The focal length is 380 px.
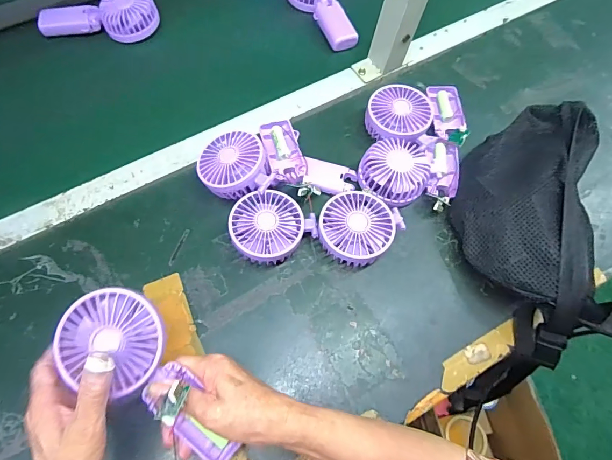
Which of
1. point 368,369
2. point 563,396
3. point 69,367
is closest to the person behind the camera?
point 69,367

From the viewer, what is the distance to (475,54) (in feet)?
2.168

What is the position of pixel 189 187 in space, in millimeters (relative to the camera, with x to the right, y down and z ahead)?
(-160, -58, 508)

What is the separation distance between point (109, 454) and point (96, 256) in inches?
8.58

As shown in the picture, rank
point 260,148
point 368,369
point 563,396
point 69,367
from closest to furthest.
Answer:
1. point 69,367
2. point 368,369
3. point 260,148
4. point 563,396

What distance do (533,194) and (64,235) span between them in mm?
562

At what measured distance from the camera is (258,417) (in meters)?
0.306

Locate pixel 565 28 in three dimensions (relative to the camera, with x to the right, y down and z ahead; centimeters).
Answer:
(44.0, -34.5, 69.6)

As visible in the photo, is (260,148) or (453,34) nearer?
(260,148)

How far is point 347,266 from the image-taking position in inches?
18.76

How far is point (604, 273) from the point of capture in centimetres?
50.4

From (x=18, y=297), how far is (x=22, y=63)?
0.440m

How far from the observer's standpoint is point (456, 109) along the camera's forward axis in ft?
1.930

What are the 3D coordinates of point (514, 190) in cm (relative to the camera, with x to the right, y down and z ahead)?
(24.0, -4.6, 46.8)

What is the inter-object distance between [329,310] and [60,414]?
279 millimetres

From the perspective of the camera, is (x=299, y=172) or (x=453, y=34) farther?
(x=453, y=34)

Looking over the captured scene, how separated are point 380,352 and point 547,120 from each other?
0.366m

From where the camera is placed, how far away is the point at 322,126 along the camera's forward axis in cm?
57.0

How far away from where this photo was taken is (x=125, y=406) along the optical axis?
0.382 metres

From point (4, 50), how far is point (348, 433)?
77.3cm

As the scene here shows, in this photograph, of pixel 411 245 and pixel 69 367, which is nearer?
pixel 69 367

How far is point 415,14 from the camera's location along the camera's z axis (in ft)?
1.760

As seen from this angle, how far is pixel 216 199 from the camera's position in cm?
50.3
